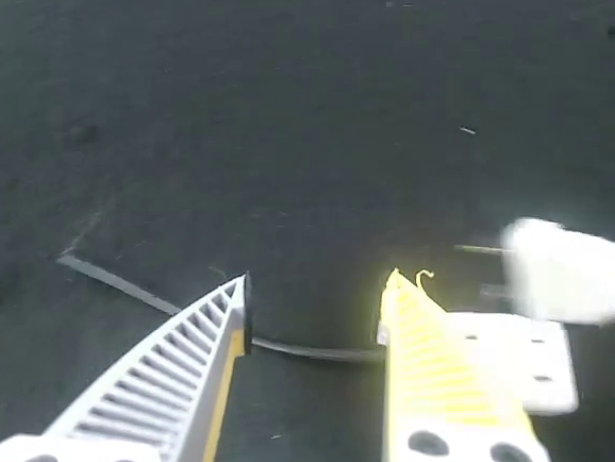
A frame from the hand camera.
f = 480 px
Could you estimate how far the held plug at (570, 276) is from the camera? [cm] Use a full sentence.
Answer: The image puts the held plug at (570, 276) at a depth of 10.4 centimeters.
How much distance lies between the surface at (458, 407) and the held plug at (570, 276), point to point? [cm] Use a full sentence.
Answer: distance from the surface at (458, 407) to the held plug at (570, 276) is roughly 4.1 centimeters
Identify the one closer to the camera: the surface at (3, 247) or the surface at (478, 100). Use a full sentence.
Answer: Comparing the surface at (3, 247) with the surface at (478, 100), the nearer to the camera is the surface at (3, 247).
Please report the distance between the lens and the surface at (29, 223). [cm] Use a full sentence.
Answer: Looking through the camera, the surface at (29, 223) is about 20.6 centimeters away.
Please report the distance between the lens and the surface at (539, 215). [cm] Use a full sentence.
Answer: In this image, the depth of the surface at (539, 215) is roughly 21.4 centimeters.
